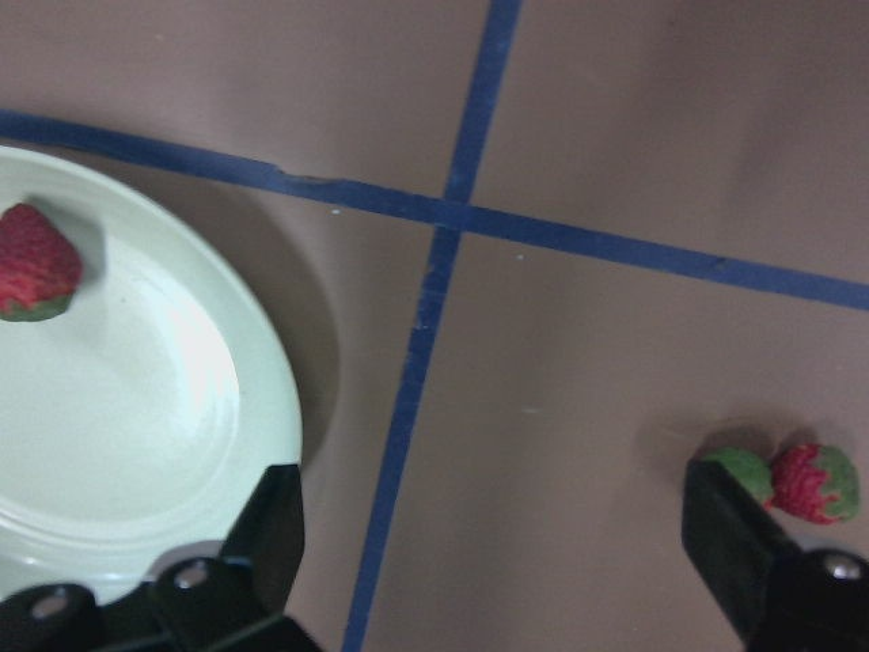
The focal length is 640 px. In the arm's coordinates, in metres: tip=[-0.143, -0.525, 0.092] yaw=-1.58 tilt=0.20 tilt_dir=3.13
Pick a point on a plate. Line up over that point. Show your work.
Plate: pixel (150, 401)
Going straight down, the gripper lands at: (479, 330)
Offset right in the picture ~ -0.130 m
Offset up in the picture ~ -0.025 m
Picture right, in the arm's axes = (cos(yaw), sin(yaw)) = (cos(-1.58), sin(-1.58)) = (-0.009, -1.000)
Picture up, in the arm's axes = (-sin(yaw), cos(yaw)) = (1.000, -0.009)
Move = offset right * picture right + offset up * picture up = -0.130 * (-0.009, -1.000) + (-0.025) * (1.000, -0.009) = (-0.024, 0.130) m
Goal = tip + move = (-0.143, -0.525) + (-0.024, 0.130) = (-0.167, -0.395) m
Distance to move = sqrt((-0.024)**2 + 0.130**2) = 0.132 m
Lined up before moving (within 0.02 m)? 0.132 >= 0.02, so no
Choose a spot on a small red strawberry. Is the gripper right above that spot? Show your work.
Small red strawberry: pixel (41, 265)
Going straight down, the gripper lands at: (479, 330)
Offset right in the picture ~ -0.144 m
Offset up in the picture ~ 0.038 m
Picture right, in the arm's axes = (cos(yaw), sin(yaw)) = (cos(-1.58), sin(-1.58)) = (-0.009, -1.000)
Picture up, in the arm's axes = (-sin(yaw), cos(yaw)) = (1.000, -0.009)
Move = offset right * picture right + offset up * picture up = -0.144 * (-0.009, -1.000) + 0.038 * (1.000, -0.009) = (0.039, 0.144) m
Goal = tip + move = (-0.143, -0.525) + (0.039, 0.144) = (-0.104, -0.381) m
Distance to move = sqrt(0.039**2 + 0.144**2) = 0.149 m
Lined up (within 0.02 m)? 0.149 >= 0.02, so no
